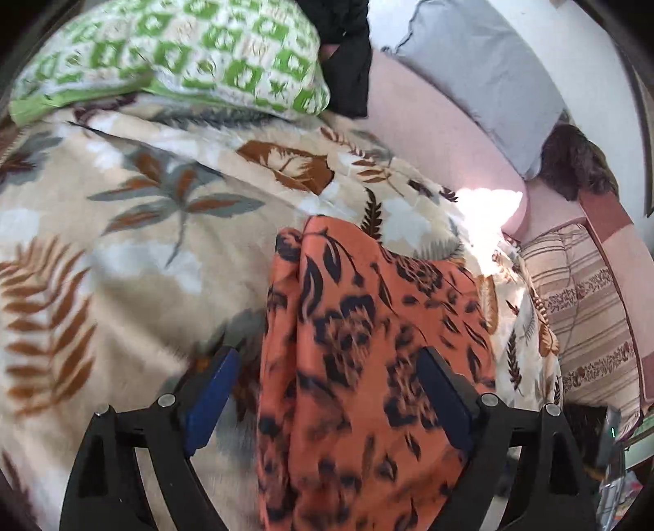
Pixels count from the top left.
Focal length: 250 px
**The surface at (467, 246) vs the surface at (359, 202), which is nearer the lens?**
the surface at (359, 202)

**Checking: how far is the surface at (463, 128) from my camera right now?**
43 cm

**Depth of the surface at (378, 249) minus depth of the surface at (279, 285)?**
7 cm

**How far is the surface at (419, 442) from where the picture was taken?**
14 cm

